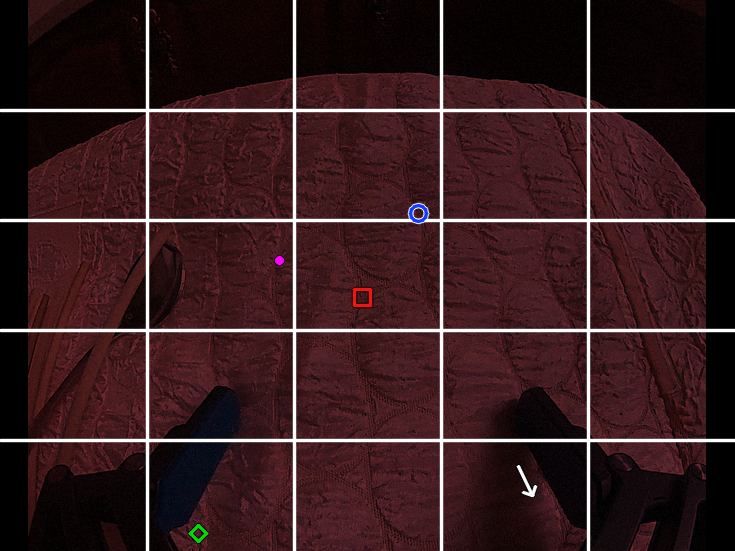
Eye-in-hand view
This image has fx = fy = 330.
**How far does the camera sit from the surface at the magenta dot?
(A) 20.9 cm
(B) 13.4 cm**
B

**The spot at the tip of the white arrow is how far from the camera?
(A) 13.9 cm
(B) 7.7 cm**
B

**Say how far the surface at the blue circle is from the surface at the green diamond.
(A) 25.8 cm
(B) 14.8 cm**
B

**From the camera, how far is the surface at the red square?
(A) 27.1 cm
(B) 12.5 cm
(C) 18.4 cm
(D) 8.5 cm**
B

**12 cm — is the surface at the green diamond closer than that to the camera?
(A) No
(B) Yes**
B

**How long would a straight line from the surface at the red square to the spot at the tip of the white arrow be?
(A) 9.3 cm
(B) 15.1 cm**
A

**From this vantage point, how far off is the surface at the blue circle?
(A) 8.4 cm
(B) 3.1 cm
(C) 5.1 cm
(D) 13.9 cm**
D

